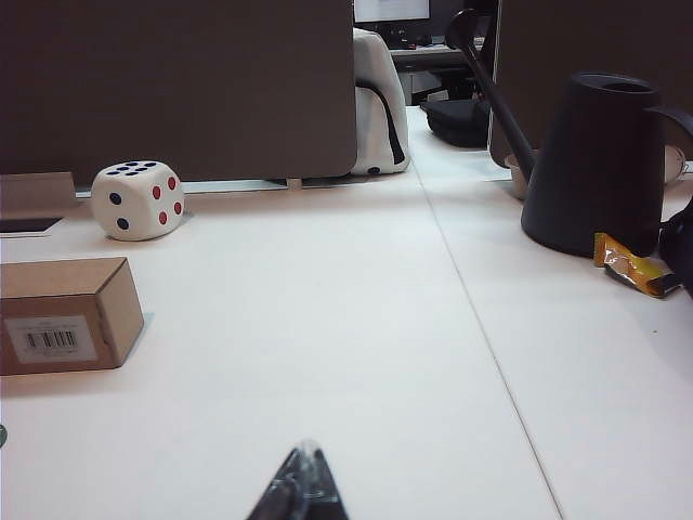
Determine the left-right offset of the box located at 70,313 from the fingertips. -> left by 20.4 cm
how far do the fingers have to go forward to get to the box located at 70,313 -> 22.4 cm
